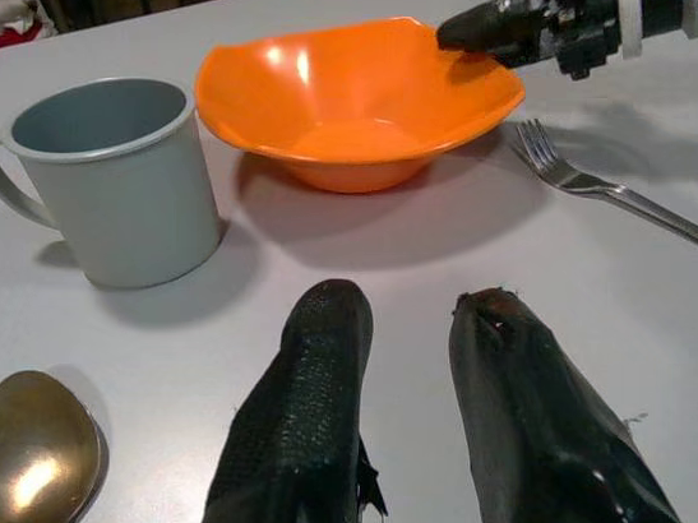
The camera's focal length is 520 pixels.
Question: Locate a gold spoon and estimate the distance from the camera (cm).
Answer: x=28, y=453, 19.6 cm

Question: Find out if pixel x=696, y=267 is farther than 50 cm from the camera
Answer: No.

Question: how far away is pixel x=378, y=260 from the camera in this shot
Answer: About 29.7 cm.

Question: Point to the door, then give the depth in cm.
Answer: Door not found.

